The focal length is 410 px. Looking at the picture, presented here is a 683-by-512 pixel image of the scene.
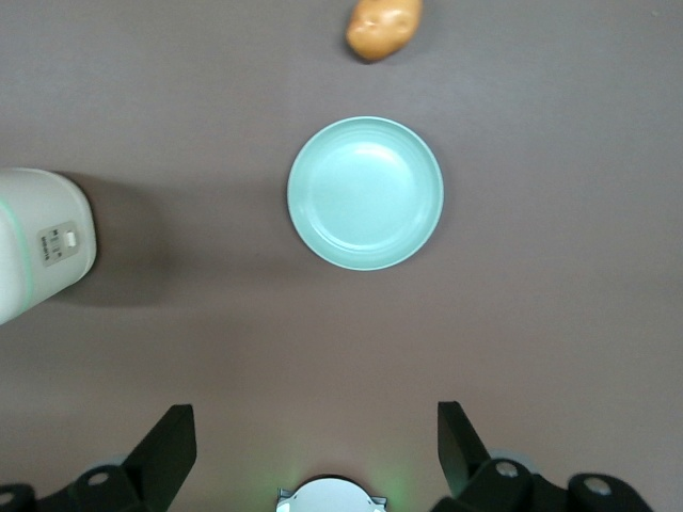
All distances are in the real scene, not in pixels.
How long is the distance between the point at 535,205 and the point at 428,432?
388 mm

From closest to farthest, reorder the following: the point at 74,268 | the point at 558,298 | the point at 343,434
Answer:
the point at 74,268 → the point at 558,298 → the point at 343,434

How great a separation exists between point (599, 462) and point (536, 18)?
0.677 m

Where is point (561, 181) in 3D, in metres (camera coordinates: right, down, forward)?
(0.287, -0.100, 0.544)

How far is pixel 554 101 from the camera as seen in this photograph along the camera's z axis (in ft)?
1.692

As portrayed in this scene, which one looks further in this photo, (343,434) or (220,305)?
(343,434)

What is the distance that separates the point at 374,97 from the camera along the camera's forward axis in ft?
1.700

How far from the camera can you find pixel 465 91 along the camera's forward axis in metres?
0.514

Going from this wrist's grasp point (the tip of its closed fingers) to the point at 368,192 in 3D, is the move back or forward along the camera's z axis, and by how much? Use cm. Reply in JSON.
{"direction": "forward", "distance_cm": 38.8}

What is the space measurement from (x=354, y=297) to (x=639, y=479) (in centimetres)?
57.5

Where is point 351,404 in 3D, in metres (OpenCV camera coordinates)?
(0.008, 0.233, 0.646)

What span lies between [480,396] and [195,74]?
612 mm

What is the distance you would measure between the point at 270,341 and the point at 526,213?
409mm

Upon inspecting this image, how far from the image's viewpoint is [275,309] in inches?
23.73

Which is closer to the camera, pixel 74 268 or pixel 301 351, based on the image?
pixel 74 268

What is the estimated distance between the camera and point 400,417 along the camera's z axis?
651 mm

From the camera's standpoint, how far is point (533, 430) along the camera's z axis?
2.146ft

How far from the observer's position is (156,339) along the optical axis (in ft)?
2.036

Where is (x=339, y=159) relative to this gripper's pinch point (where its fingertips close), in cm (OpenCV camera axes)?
(0.1, -17.9, 37.7)

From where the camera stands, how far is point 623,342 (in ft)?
1.995

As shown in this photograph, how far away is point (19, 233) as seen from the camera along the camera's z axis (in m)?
0.424

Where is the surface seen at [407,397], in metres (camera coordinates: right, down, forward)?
(0.095, 0.220, 0.641)

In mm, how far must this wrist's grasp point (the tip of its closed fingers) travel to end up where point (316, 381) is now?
502

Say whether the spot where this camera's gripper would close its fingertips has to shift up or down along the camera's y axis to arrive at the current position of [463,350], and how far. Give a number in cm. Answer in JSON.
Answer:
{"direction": "down", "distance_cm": 8.8}

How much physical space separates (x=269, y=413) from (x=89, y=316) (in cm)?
31.1

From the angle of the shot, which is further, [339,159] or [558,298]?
[558,298]

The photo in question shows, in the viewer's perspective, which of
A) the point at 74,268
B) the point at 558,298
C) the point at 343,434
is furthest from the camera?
the point at 343,434
